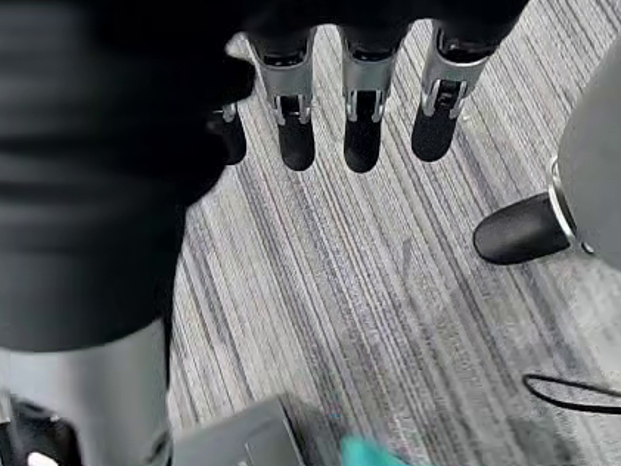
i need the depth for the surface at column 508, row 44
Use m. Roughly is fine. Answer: 0.58 m.
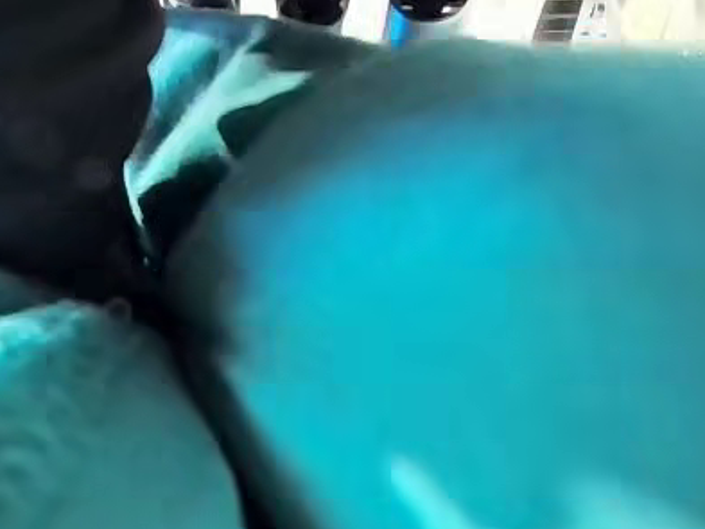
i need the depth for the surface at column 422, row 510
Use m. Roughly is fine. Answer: 0.05 m.
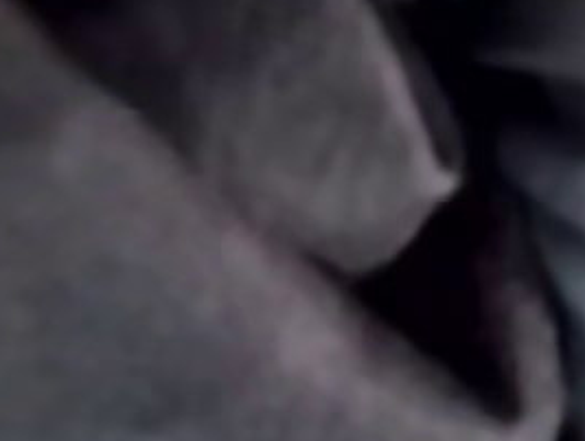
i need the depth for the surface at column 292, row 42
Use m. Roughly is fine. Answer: 0.06 m.
